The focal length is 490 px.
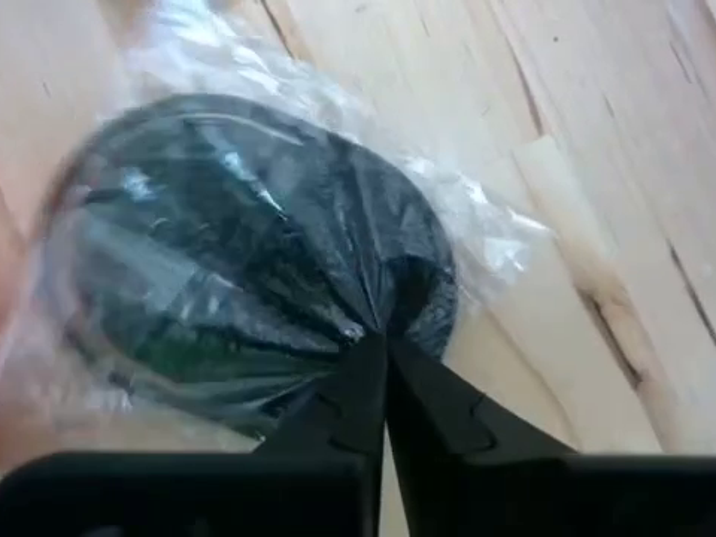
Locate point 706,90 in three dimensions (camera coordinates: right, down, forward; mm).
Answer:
(81, -42, 115)

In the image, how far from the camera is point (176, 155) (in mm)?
116

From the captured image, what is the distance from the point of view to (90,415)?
0.394ft

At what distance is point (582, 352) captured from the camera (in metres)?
0.116

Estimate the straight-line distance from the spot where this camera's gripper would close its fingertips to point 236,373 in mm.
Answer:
37

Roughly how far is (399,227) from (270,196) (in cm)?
3.1

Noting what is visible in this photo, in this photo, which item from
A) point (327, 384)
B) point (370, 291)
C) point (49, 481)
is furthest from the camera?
point (370, 291)

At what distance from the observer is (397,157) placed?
116 millimetres

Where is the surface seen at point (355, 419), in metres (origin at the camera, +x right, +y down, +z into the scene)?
(0.000, 0.021, 0.067)

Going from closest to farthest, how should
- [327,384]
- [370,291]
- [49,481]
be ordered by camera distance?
[49,481]
[327,384]
[370,291]

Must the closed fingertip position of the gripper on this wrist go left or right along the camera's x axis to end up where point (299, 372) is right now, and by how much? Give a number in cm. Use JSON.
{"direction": "left", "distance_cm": 2.0}

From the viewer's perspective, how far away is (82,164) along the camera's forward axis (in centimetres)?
11.8

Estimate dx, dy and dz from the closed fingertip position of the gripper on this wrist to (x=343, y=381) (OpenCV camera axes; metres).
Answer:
(-0.009, 0.000, -0.029)

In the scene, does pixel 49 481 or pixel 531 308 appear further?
pixel 531 308

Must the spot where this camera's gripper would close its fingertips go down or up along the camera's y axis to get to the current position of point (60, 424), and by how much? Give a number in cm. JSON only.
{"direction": "down", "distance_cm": 2.1}

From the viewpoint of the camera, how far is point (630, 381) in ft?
0.381

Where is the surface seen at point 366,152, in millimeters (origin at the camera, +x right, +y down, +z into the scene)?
(2, -28, 116)

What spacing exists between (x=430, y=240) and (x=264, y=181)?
0.042 metres

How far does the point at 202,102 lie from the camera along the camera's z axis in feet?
0.383

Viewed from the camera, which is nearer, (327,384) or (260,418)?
(327,384)

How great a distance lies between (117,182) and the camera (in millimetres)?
117

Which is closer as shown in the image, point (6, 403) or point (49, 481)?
point (49, 481)

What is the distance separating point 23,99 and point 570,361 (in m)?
0.153

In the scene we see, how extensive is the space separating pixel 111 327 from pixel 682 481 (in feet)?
0.388

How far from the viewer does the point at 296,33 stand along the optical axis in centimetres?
11.9

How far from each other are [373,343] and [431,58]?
7.0 cm
